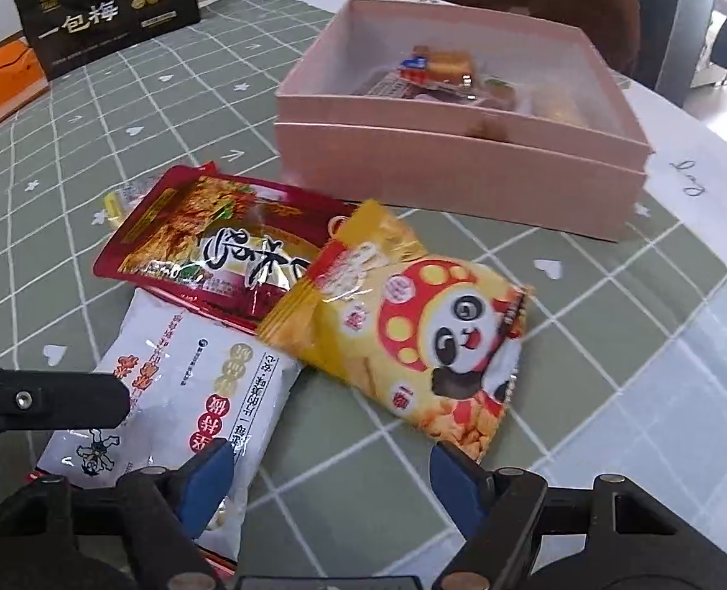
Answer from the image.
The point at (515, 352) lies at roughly 0.177 meters from the camera.
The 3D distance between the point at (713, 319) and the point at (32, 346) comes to 0.379 meters.
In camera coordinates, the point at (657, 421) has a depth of 0.175 meters.
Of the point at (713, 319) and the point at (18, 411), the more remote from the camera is the point at (713, 319).
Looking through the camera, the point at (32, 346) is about 0.205 meters away.
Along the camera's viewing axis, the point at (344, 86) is 0.324 meters out.
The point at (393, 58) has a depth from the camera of 0.361 meters.
